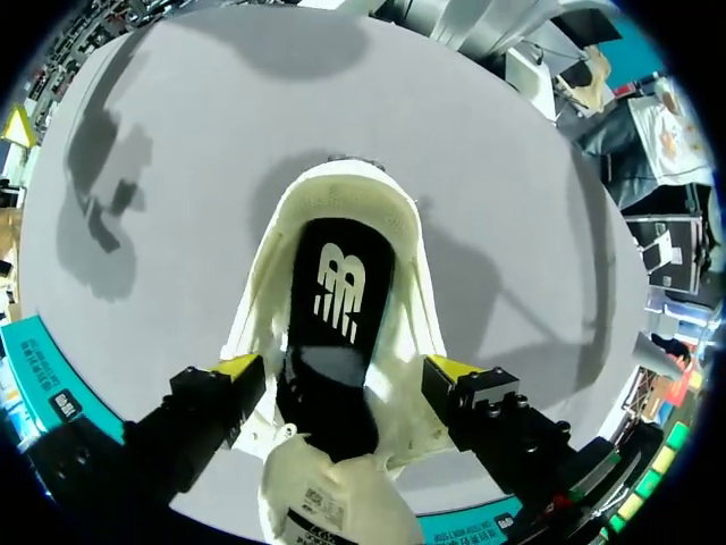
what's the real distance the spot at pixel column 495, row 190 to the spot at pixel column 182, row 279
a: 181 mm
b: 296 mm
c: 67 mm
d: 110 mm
b
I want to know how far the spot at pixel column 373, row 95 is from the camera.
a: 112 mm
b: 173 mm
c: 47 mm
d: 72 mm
b
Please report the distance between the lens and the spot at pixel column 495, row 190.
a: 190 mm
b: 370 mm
a
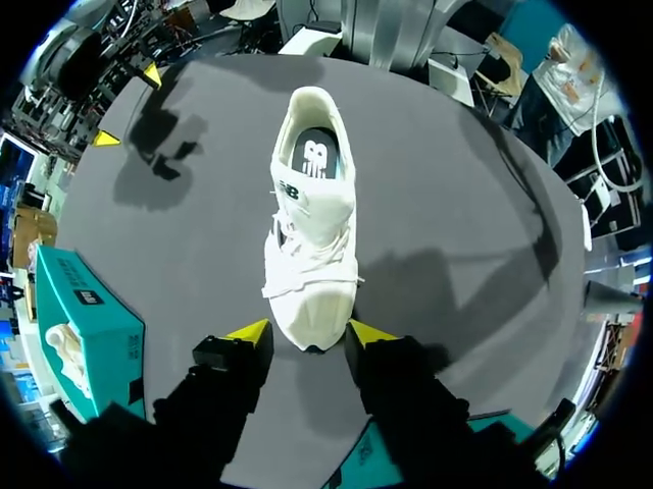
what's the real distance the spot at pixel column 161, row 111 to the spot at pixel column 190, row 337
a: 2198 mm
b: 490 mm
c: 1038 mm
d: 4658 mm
b
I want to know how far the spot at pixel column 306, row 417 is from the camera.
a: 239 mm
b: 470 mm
a
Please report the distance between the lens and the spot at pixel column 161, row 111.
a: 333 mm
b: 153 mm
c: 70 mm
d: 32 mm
a
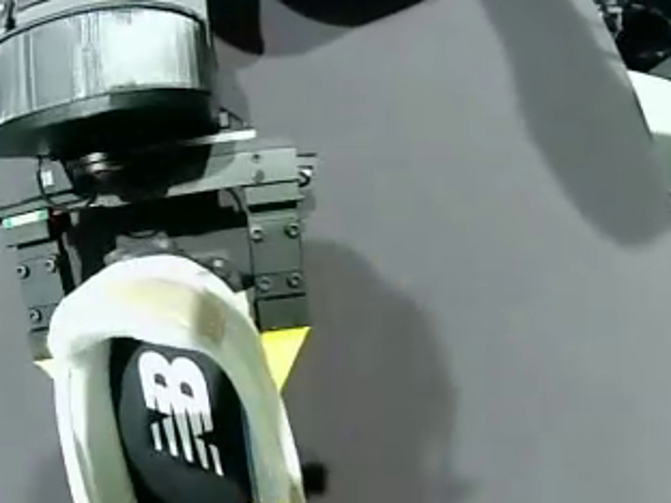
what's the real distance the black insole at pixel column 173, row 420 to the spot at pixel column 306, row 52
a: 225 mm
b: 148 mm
a
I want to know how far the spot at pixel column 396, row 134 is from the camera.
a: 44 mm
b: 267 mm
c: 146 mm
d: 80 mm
b
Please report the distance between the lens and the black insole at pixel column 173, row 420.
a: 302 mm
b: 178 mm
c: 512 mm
b
